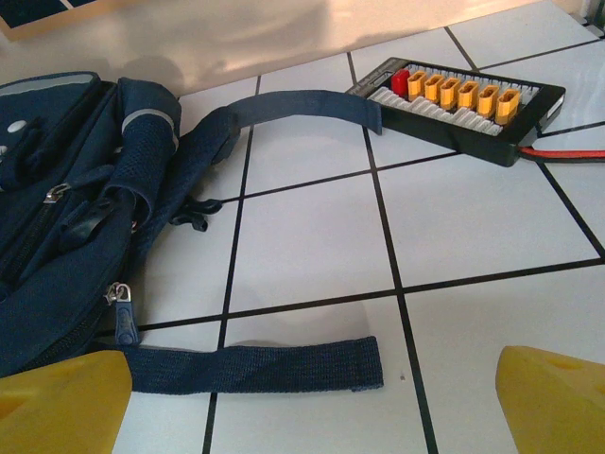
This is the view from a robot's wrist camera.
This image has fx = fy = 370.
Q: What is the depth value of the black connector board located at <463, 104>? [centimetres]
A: About 25.7 cm
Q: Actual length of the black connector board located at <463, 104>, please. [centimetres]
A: About 14.4 cm
